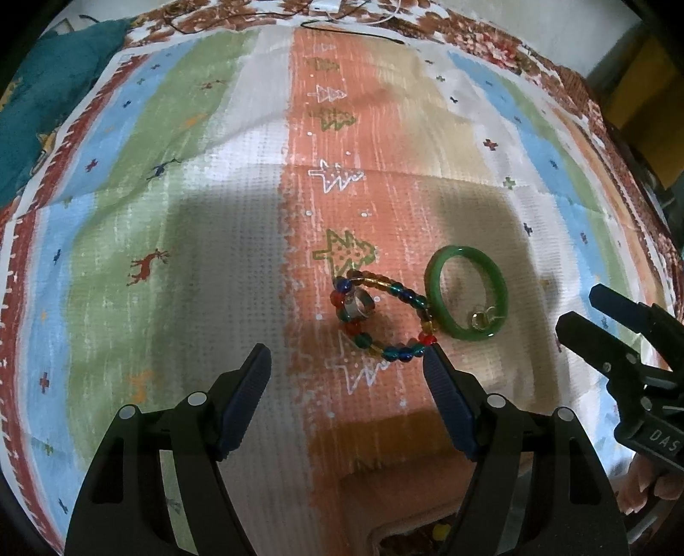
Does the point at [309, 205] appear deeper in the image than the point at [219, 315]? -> Yes
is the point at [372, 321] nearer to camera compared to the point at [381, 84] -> Yes
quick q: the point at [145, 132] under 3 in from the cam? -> No
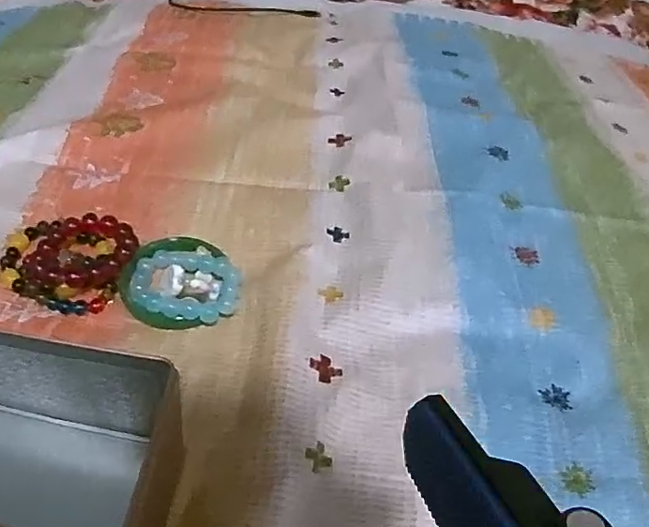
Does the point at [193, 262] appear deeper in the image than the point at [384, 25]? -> No
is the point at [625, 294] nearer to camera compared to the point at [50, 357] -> No
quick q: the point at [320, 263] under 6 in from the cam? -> No
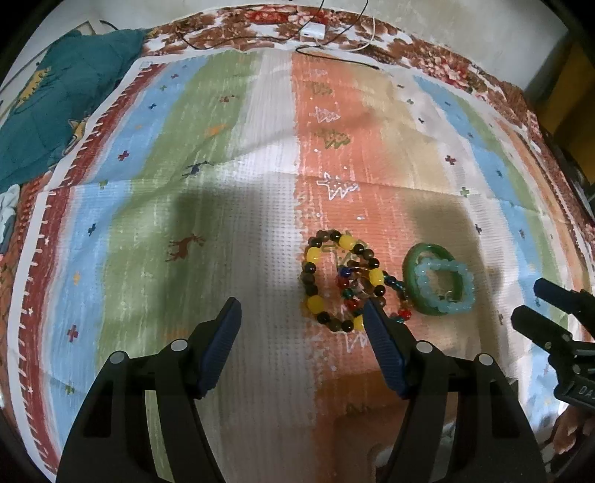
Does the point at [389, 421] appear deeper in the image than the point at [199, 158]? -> No
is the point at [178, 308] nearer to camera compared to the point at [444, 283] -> Yes
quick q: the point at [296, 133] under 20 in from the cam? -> Yes
